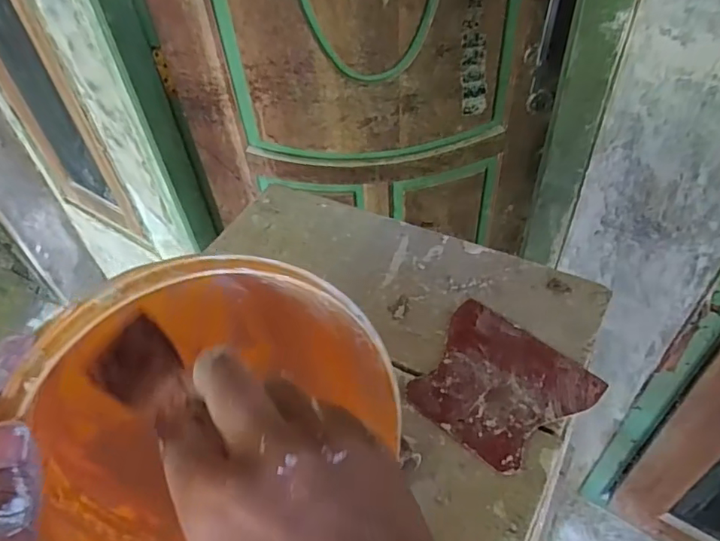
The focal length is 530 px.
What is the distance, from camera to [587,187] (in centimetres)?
54.2

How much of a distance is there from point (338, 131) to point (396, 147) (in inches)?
5.16

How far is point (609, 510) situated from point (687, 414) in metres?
0.35

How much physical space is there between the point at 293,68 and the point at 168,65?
236 millimetres

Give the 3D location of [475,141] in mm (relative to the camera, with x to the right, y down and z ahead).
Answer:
(251, -279, 1138)

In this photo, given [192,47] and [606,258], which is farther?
[192,47]

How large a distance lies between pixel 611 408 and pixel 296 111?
2.573ft

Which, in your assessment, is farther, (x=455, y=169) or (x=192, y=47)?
(x=455, y=169)

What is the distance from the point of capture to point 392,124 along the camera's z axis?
3.618ft

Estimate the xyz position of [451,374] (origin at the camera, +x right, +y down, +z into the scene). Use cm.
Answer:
(6.8, 7.7, 39.1)

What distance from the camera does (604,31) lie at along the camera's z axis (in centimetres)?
44.0

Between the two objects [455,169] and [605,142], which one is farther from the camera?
[455,169]

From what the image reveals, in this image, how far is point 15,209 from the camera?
155.7 centimetres

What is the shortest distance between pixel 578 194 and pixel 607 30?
16.7 cm

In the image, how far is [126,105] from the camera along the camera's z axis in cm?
101.3

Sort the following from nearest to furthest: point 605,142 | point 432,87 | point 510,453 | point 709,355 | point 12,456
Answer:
point 12,456 < point 510,453 < point 605,142 < point 709,355 < point 432,87

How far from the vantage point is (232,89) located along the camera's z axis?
1030 millimetres

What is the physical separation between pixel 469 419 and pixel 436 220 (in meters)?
0.98

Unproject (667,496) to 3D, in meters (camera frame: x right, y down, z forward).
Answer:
(0.457, 0.336, 0.781)

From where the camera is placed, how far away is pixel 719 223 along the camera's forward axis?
0.48 meters

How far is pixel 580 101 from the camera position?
1.607 feet

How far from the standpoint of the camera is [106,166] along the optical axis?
1287 millimetres

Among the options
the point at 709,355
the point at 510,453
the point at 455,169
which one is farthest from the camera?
the point at 455,169
